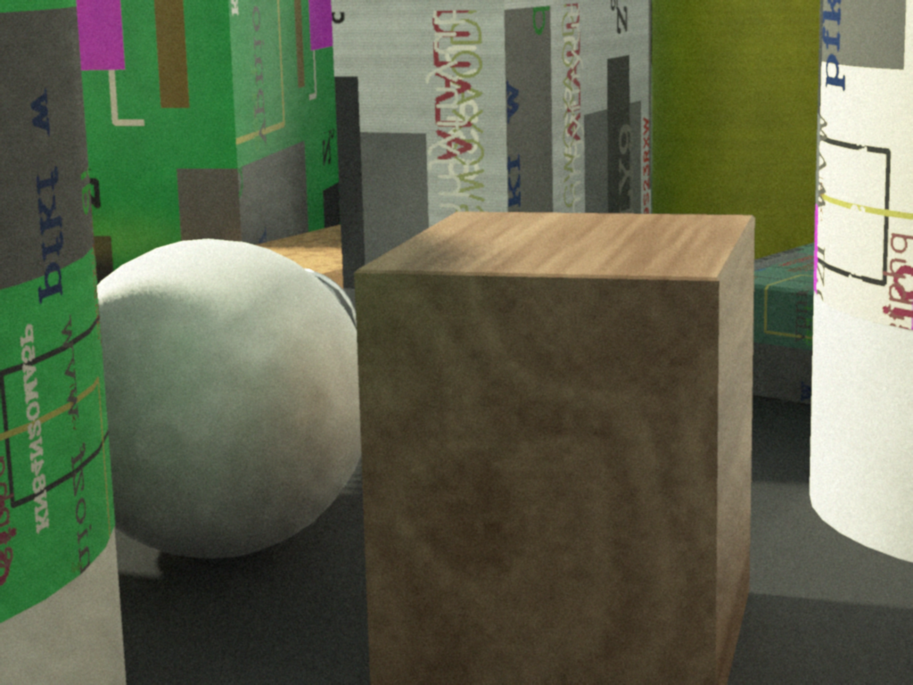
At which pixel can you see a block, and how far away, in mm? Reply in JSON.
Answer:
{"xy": [557, 449], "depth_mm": 218}

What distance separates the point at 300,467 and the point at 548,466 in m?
0.066

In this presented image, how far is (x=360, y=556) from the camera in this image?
0.961 feet

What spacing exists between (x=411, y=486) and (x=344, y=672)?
3.7 cm

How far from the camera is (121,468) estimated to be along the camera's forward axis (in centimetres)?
26.9

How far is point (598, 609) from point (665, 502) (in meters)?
0.018

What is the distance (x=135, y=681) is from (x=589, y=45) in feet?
0.600

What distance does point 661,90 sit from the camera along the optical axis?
485 millimetres

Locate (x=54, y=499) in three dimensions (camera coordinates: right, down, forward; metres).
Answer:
(-0.040, 0.016, 0.168)

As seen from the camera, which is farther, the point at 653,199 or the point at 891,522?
the point at 653,199

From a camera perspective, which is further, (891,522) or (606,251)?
(891,522)

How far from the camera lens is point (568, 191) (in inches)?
14.13

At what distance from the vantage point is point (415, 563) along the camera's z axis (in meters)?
0.227

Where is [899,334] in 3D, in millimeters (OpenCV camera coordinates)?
(74, -1, 278)

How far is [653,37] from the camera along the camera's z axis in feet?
1.605

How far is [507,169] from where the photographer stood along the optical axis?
328mm

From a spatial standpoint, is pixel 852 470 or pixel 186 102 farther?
pixel 186 102

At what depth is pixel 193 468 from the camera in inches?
10.49
